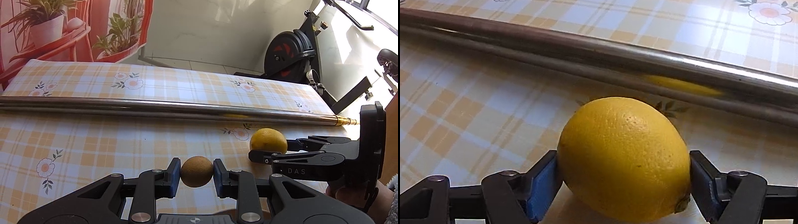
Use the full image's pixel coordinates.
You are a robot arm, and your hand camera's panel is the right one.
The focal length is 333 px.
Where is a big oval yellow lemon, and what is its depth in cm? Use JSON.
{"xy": [624, 158], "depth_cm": 11.0}
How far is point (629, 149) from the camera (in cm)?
11.1
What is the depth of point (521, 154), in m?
0.191
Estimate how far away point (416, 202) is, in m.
0.071
